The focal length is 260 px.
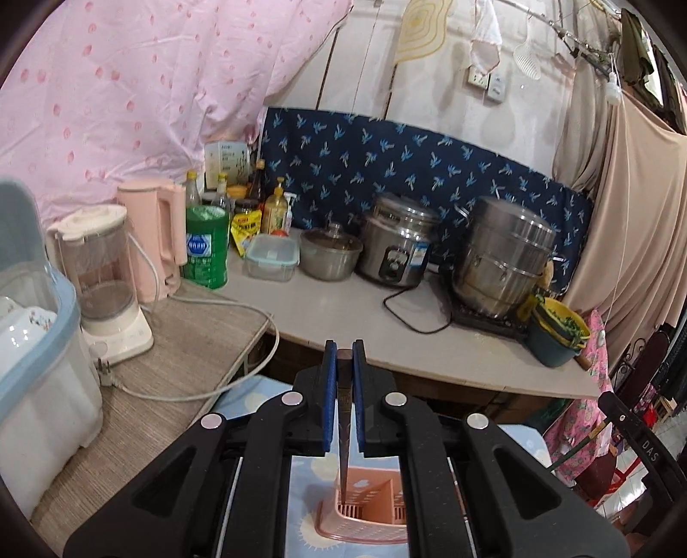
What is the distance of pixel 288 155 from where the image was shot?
0.967 metres

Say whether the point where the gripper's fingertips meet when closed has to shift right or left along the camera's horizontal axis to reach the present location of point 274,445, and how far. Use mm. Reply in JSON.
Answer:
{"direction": "left", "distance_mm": 17}

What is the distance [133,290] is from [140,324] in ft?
0.209

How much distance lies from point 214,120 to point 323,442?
0.914m

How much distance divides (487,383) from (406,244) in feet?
1.424

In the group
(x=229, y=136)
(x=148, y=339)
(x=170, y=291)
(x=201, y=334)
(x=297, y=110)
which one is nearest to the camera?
(x=148, y=339)

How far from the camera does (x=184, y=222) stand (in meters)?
0.412

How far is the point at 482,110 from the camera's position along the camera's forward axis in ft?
2.697

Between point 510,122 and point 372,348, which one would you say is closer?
point 372,348

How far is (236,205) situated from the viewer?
0.783 metres

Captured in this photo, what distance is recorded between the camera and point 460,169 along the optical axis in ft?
2.789

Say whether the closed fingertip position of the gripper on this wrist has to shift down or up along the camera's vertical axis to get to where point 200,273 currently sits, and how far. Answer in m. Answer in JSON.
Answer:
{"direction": "up", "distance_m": 0.047}

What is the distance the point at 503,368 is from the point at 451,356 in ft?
0.526

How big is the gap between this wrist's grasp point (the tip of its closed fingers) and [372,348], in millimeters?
439

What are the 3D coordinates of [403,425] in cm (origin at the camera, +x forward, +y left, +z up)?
(6.5, -1.7, -4.2)

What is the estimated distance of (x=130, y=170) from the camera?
414 mm

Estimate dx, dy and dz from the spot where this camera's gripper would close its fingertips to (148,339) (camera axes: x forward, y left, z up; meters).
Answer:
(0.209, 0.324, -0.066)

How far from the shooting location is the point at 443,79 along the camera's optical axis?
2.622ft

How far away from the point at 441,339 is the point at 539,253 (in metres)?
0.367

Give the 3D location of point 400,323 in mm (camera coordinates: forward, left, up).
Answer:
(656, -142, -115)

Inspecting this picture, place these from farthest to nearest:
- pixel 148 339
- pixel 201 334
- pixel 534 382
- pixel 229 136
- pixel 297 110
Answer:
pixel 297 110
pixel 229 136
pixel 534 382
pixel 201 334
pixel 148 339

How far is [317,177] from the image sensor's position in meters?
0.995

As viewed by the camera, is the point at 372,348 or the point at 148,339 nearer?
the point at 148,339

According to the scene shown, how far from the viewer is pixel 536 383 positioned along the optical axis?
52.4cm

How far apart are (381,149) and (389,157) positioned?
4.1 cm

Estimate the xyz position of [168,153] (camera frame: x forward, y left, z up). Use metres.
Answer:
(0.515, 0.454, 0.323)

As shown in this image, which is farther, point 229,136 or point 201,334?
point 229,136
